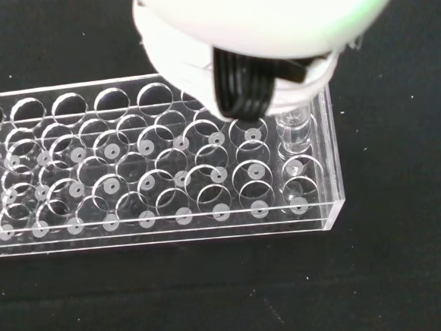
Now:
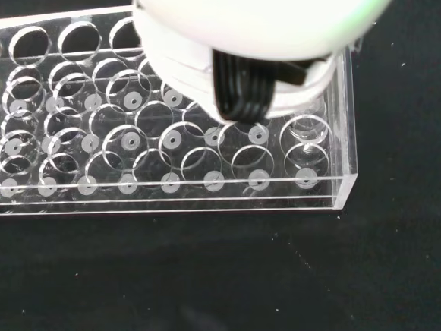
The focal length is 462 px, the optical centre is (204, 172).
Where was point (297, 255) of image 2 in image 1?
[259, 305]
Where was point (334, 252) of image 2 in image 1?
[290, 304]
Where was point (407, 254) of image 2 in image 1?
[351, 308]
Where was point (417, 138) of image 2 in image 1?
[362, 207]
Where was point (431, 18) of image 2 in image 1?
[377, 105]
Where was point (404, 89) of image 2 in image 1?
[353, 165]
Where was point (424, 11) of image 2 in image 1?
[372, 99]
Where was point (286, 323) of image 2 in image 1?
out of view
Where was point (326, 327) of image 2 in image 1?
out of view
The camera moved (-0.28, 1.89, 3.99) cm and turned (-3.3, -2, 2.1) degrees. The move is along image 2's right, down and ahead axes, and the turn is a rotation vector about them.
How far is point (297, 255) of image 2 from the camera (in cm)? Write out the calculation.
Match in image 1: (259, 305)
Lens distortion: small
Without the rotation = (259, 305) rotated by (3.3, 2, -2.1) degrees = (279, 275)
Disparity in y = 275 − 255 = 20 px
Pixels from centre = 275 − 172 = 103 px
Depth = (focal length × move down − pixels from centre × move ahead) / disparity = (462 × 1.89 − 103 × 3.99) / 20 = (873.18 − 410.97) / 20 = 462.21 / 20 = 23.1 cm
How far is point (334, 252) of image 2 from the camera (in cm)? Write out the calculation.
Match in image 1: (290, 304)
Lens distortion: small
Without the rotation = (290, 304) rotated by (3.3, 2, -2.1) degrees = (310, 273)
Disparity in x = 310 − 334 = -24 px
Pixels from centre = 310 − 204 = 106 px
Depth = (focal length × move right − pixels from centre × move ahead) / disparity = (462 × (-0.28) − 106 × 3.99) / (-24) = (-129.36 − 422.94) / (-24) = -552.3 / (-24) = 23.0 cm
